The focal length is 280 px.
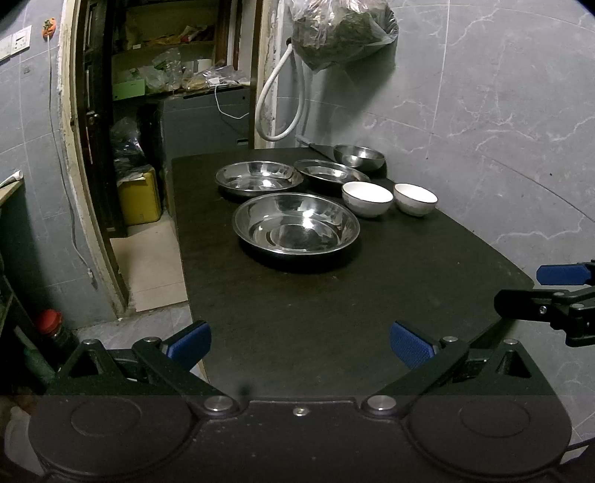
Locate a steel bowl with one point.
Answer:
[359,157]

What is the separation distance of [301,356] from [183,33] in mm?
2206

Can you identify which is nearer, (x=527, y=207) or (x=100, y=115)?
(x=527, y=207)

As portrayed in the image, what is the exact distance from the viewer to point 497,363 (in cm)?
6.9

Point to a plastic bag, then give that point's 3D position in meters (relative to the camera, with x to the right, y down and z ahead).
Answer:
[342,31], at (0.091, -0.497, 0.462)

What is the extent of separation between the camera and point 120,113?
4.891 ft

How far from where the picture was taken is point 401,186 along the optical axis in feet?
1.63

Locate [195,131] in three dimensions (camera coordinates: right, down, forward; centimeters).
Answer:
(-50.6, -59.5, 116.6)

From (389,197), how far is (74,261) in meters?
1.13

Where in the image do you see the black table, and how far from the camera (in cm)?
(334, 304), 28.0 cm

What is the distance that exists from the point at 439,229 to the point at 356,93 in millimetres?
457

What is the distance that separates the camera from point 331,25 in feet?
1.50

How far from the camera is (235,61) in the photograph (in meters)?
1.54

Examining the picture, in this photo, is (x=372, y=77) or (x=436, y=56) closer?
(x=436, y=56)

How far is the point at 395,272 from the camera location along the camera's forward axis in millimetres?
332

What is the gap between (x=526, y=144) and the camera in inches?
12.29

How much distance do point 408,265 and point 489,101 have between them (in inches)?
13.36

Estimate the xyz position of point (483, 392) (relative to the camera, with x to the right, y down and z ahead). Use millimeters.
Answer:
(49, 37, 56)

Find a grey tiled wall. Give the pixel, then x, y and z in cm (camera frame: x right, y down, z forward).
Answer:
[501, 130], at (34.2, -21.4, 34.6)

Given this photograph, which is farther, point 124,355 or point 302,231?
point 302,231

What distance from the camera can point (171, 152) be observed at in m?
1.18
